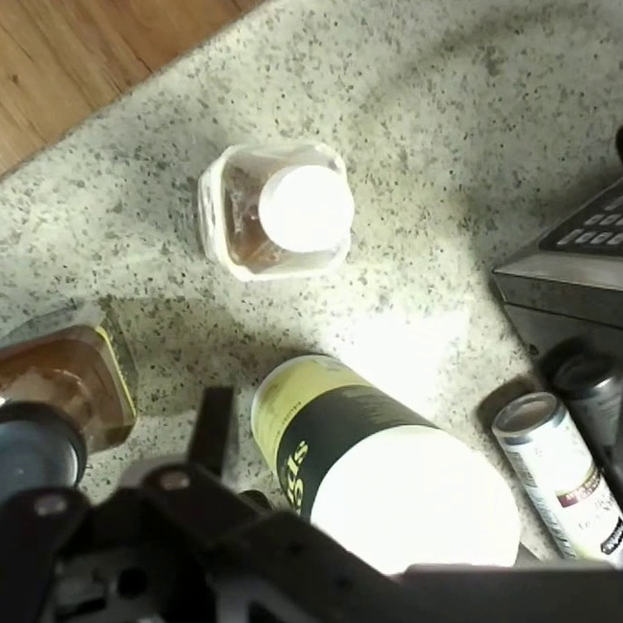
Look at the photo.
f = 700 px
[request] How wide should I open the fingers to get around the broad white lid at (308, 206)? Answer in a sentence.
[reply] The width of the broad white lid at (308, 206) is 1.3 inches.
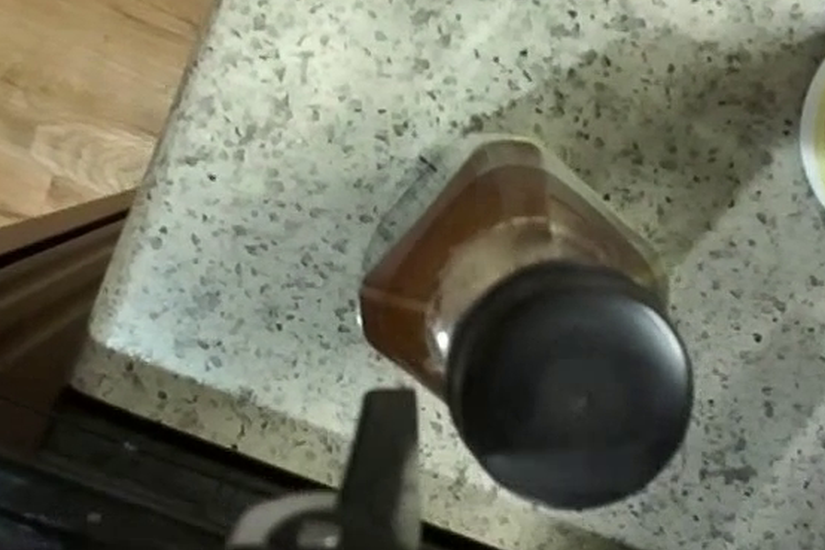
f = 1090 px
[request] How wide should I open the fingers to get around the black cap? Answer in a sentence.
[reply] The width of the black cap is 1.5 inches.
